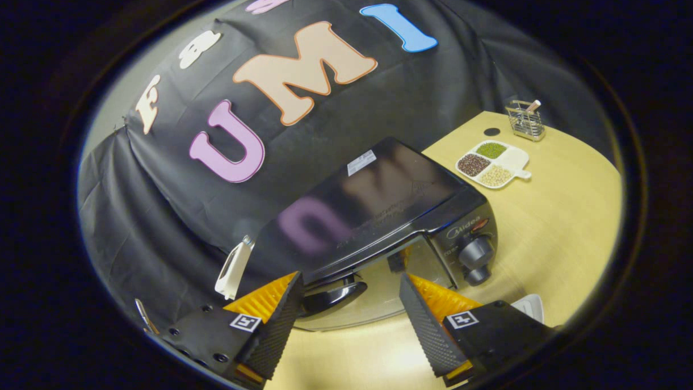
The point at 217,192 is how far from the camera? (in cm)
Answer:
63.6 cm
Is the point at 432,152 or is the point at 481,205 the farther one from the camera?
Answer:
the point at 432,152
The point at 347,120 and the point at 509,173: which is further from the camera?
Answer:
the point at 347,120
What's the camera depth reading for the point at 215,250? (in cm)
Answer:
69.6 cm
